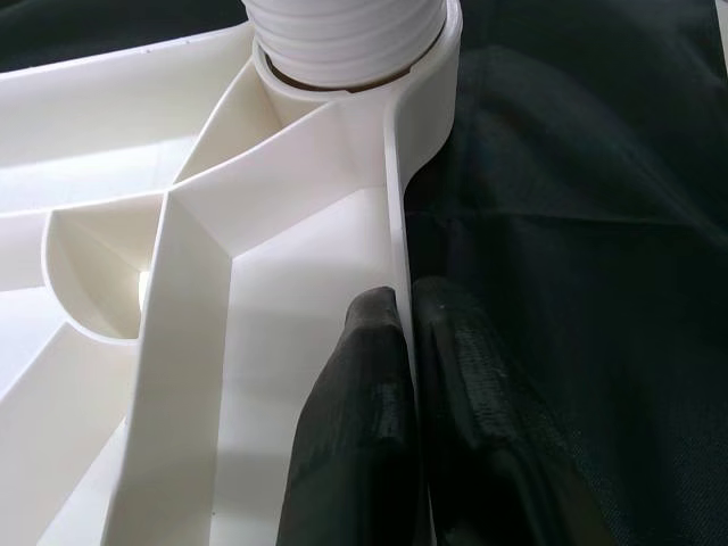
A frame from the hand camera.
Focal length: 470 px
What's the camera's distance to the spot at pixel (x=539, y=174)? Report lengths in mm. Leave out the unit.
=> 142
Which sits in front relative to the camera, the spot at pixel (x=416, y=84) or the spot at pixel (x=156, y=156)?
=> spot at pixel (x=416, y=84)
Is the spot at pixel (x=676, y=181) less than 90 millimeters out from the lens? Return a boolean.
=> False
For the spot at pixel (x=684, y=499) and the spot at pixel (x=398, y=73), which is farther from the camera?
=> spot at pixel (x=398, y=73)
How far into the scene is the spot at pixel (x=518, y=123), counting from the camera? Report lengths in mm. Leave out the unit.
=> 153
